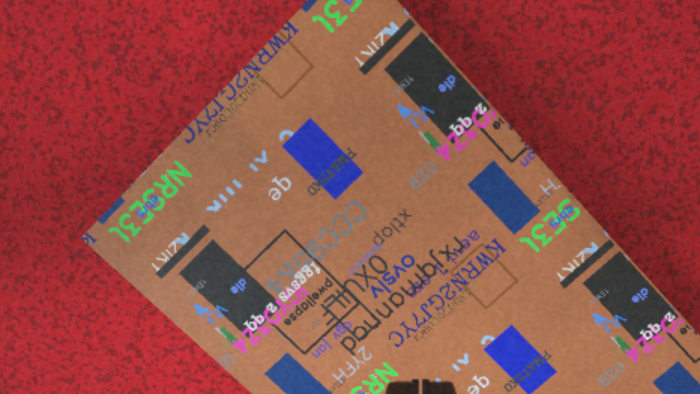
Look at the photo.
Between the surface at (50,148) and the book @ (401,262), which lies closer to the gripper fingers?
The book @ (401,262).
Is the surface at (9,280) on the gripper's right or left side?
Left.
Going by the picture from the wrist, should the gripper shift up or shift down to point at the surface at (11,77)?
Up.
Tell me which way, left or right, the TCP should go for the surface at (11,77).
Left.
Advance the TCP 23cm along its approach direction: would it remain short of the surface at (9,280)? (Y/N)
N.
